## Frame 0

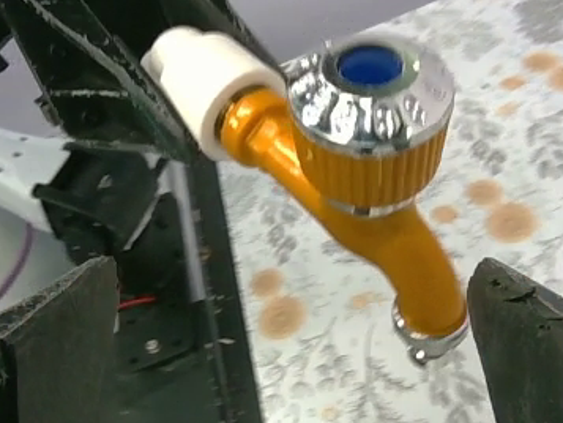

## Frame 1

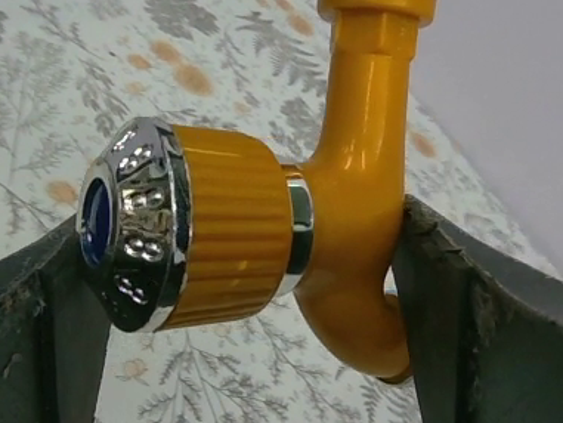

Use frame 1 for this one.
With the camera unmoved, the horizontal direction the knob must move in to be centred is right.
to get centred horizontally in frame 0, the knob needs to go left.
